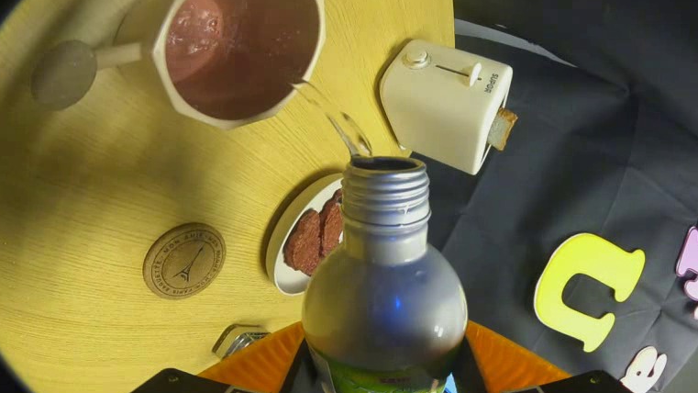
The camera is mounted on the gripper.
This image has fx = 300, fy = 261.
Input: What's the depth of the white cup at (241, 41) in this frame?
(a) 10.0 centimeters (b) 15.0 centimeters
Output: (b)
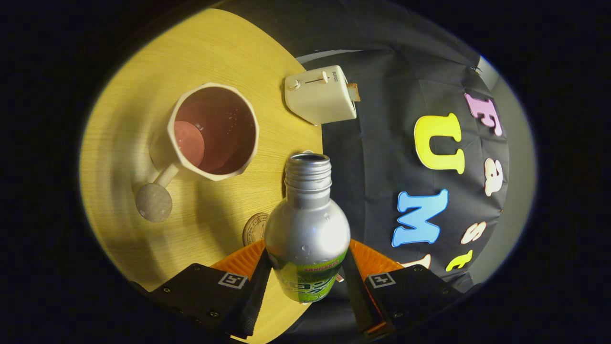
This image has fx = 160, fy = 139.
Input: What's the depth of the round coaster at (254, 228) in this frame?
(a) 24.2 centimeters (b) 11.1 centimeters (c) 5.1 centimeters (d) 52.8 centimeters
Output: (a)
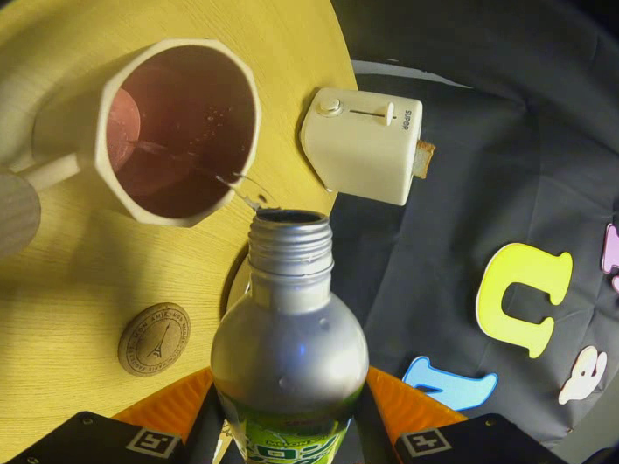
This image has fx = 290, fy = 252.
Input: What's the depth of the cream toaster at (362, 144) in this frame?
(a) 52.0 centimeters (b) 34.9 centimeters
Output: (b)
